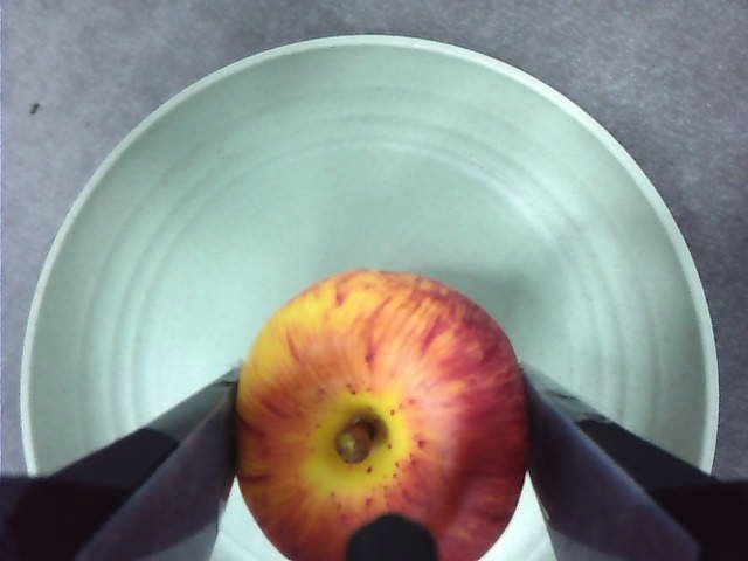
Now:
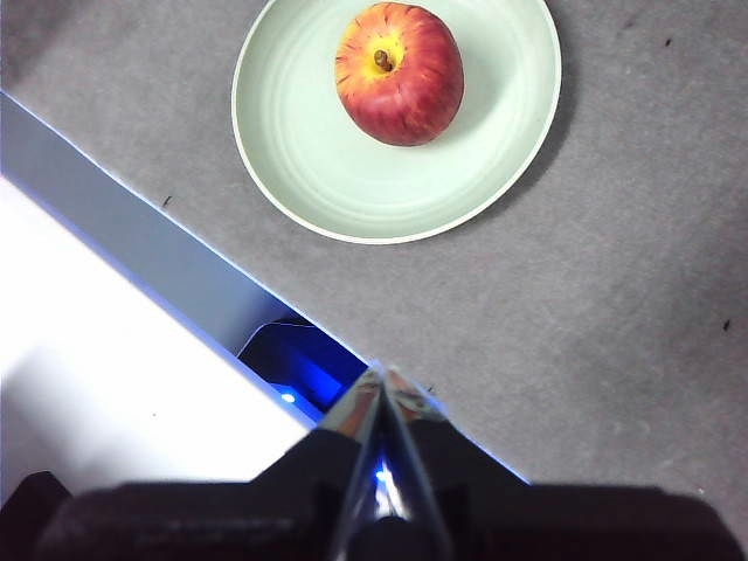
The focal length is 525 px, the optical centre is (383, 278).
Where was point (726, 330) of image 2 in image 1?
out of view
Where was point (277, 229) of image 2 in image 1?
out of view
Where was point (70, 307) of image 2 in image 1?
out of view
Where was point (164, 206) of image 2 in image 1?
out of view
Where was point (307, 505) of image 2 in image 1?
on the gripper
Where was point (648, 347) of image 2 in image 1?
out of view
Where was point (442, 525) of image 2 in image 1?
on the gripper
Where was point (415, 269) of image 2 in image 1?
out of view
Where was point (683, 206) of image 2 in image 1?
out of view
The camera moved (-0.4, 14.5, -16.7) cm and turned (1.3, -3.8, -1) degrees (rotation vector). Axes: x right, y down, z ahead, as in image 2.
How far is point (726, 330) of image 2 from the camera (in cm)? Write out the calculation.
In image 1: out of view, so can't triangulate
Depth ≈ 28.0 cm
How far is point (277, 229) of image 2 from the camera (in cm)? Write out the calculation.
In image 1: out of view, so can't triangulate
Depth ≈ 34.7 cm
